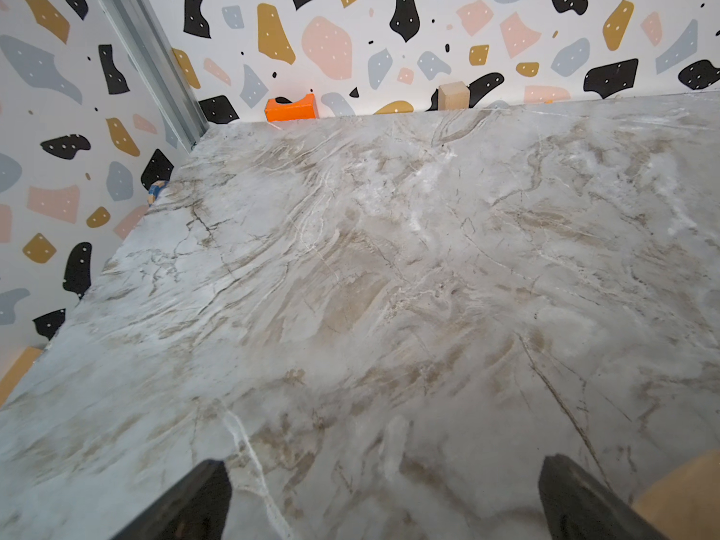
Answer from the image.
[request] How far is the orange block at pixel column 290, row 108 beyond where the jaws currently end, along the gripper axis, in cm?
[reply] 37.6
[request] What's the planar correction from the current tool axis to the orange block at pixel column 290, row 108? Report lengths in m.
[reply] 0.115 to the left, 0.097 up
